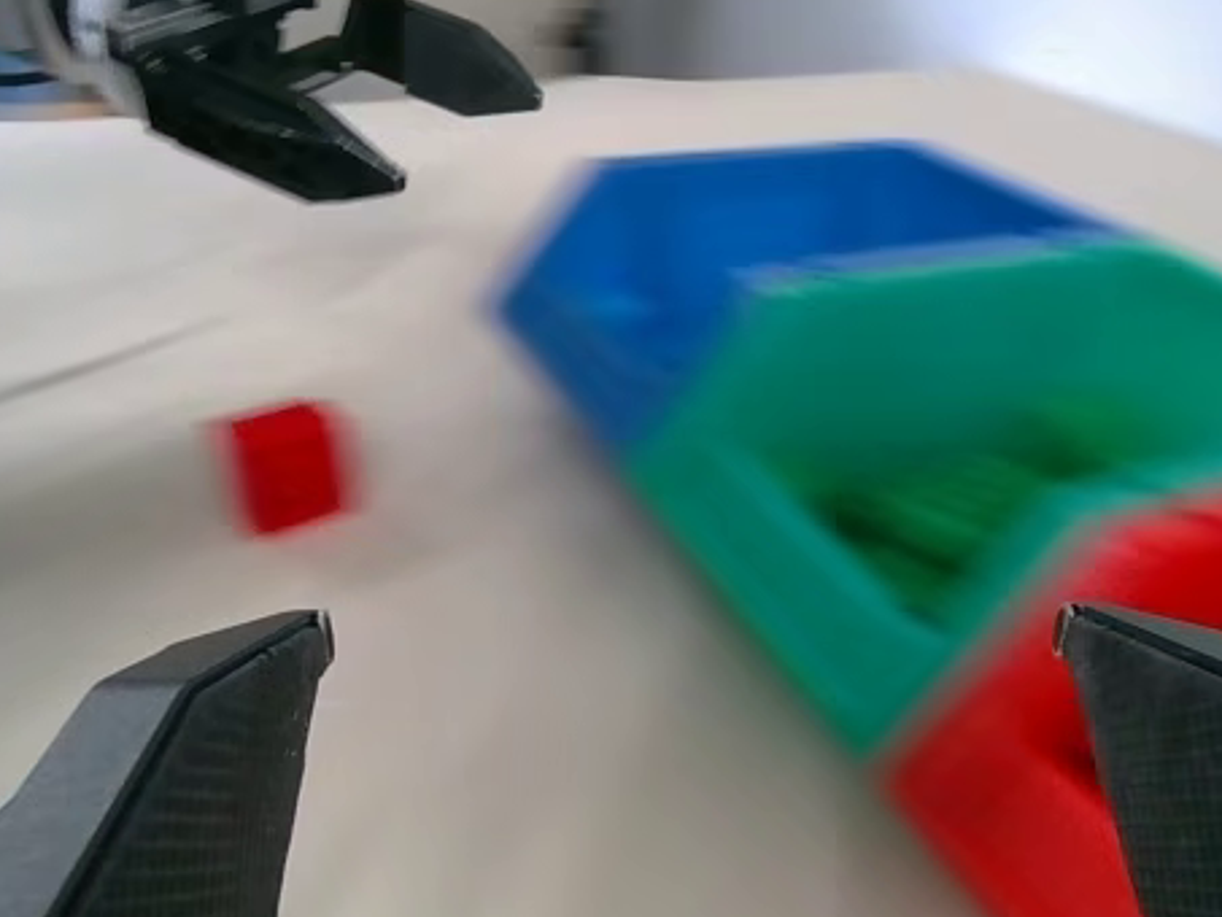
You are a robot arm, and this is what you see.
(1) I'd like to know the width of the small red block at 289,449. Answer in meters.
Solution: 0.032 meters
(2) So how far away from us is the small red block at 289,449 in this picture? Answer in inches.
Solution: 11.7 inches
